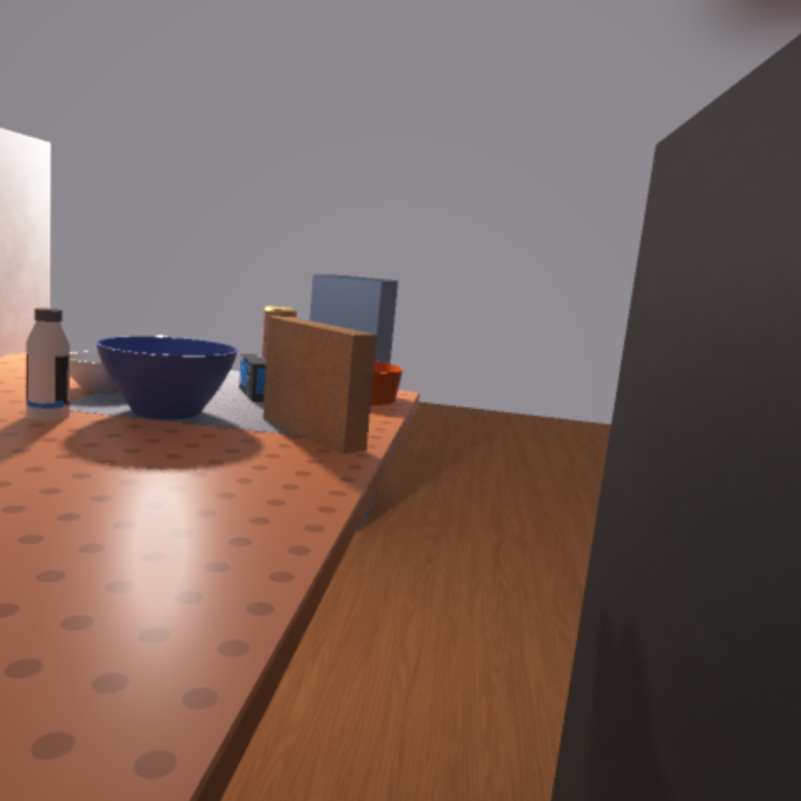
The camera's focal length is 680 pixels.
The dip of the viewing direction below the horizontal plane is 11 deg.
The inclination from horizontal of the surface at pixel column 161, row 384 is 63 deg.
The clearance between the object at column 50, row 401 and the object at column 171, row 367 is 3.1 centimetres.
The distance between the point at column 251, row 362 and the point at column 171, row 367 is 21.5 centimetres.
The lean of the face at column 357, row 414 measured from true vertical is 0 deg.
